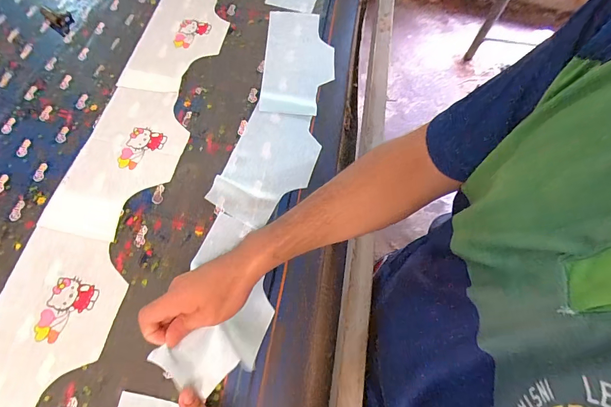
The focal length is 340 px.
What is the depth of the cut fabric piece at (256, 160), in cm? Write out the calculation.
Edge pixels: (306, 116), (245, 223)
Actual span ≈ 20.7 cm
Span in pixels = √((306 − 245)² + (223 − 116)²) = 123 px
Distance from the camera = focal length × actual span ÷ span in pixels = 340 × 20.7 ÷ 123 = 57.2 cm
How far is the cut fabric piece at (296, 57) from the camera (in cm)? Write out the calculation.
Edge pixels: (295, 12), (295, 115)
Actual span ≈ 20.5 cm
Span in pixels = 115 − 12 = 103 px
Distance from the camera = focal length × actual span ÷ span in pixels = 340 × 20.5 ÷ 103 = 67.7 cm
